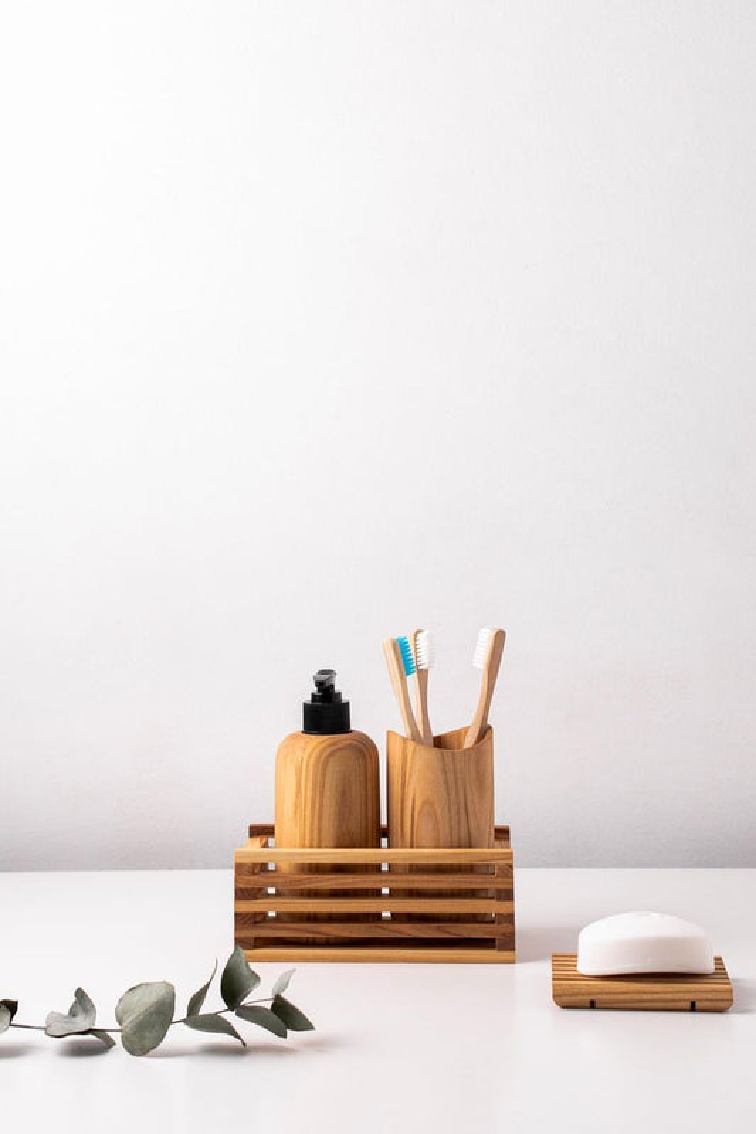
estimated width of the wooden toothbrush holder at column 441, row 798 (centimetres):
7.3
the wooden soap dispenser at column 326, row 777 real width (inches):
2.8
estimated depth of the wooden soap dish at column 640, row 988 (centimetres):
122.7
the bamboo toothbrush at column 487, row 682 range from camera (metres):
1.374
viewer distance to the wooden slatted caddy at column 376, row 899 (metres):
1.338
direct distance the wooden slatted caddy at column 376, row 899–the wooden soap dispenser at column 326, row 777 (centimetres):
9.0
